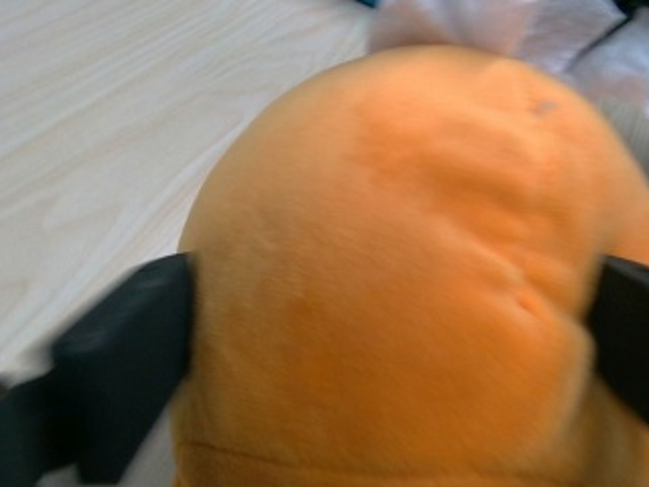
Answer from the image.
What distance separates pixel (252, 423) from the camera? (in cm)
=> 8
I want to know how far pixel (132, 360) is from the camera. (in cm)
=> 7
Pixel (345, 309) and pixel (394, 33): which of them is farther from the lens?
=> pixel (394, 33)
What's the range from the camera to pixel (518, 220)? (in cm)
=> 7
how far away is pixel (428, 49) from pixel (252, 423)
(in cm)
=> 8
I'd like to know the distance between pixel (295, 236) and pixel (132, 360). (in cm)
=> 3
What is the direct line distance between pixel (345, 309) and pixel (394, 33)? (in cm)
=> 7
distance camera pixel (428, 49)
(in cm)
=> 9
